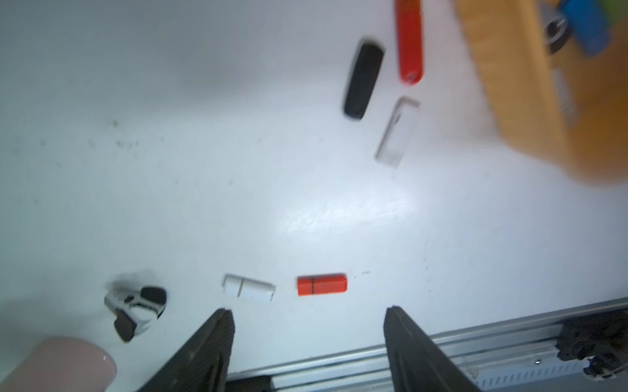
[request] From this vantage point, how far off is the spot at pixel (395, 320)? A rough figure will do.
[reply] approx. 3 in
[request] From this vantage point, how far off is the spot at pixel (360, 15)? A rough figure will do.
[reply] approx. 6 in
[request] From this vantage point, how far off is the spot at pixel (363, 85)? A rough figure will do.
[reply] approx. 7 in
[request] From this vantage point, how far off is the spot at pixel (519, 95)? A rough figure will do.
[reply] approx. 6 in
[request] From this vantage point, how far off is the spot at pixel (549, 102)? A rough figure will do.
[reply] approx. 5 in
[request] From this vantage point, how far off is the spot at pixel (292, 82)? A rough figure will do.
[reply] approx. 7 in
